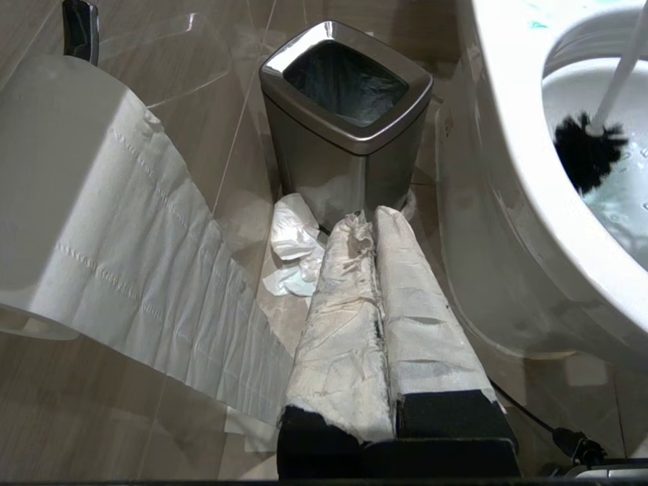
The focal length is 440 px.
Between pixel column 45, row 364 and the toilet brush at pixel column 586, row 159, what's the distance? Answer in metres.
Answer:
0.669
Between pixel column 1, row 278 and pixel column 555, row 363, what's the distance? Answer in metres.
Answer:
0.856
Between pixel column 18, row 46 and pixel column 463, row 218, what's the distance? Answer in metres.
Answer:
0.711
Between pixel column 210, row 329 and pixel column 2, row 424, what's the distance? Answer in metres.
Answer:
0.131
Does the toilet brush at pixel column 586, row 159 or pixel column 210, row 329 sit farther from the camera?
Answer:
toilet brush at pixel column 586, row 159
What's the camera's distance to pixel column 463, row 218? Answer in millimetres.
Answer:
814
